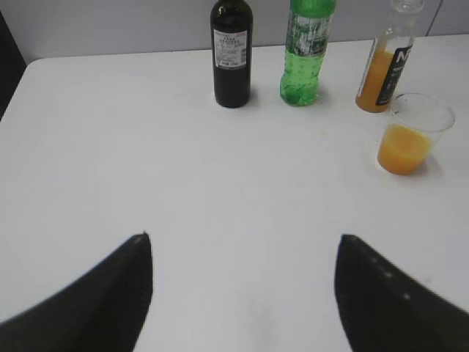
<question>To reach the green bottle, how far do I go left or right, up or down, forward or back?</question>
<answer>Right: 4 inches, up: 1 inch, forward: 17 inches</answer>
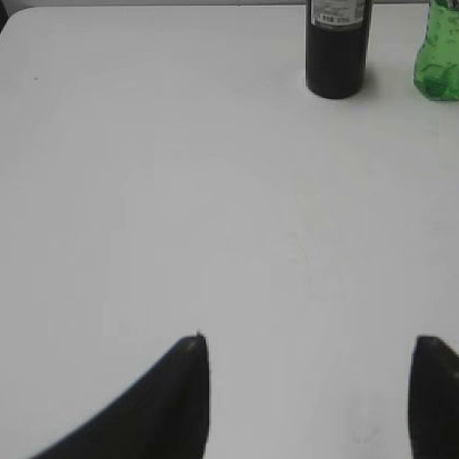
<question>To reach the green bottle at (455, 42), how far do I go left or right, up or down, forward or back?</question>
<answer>Right: 5 inches, up: 2 inches, forward: 16 inches</answer>
